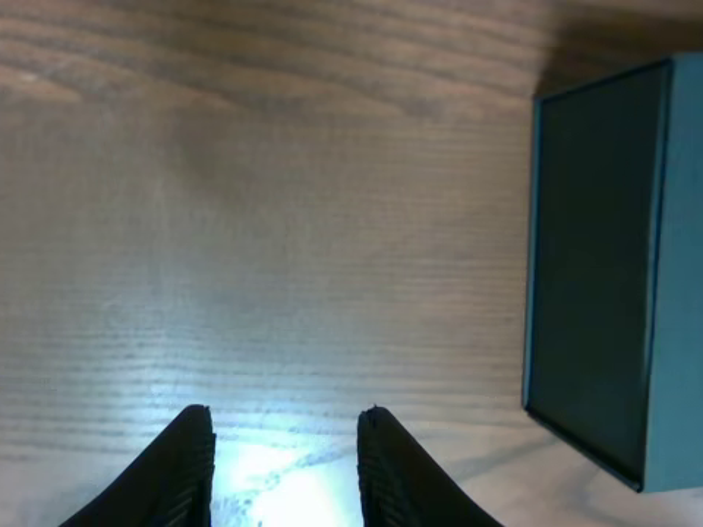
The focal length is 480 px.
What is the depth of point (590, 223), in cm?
22.3
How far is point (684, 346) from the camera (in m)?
0.19
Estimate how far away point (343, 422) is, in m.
0.26
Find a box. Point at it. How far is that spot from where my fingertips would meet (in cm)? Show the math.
Where the fingertips would meet: pixel (284, 432), depth ≈ 9.5 cm
Box: pixel (639, 375), depth ≈ 19.8 cm
Forward = object depth − fingertip depth = 19.8 − 9.5 = 10.3 cm
Right of the fingertips ≈ 14.8 cm
Down from the fingertips ≈ 1.3 cm
Distance = √(forward² + right² + down²) = √(10.3² + 14.8² + 1.3²) = 18.1 cm
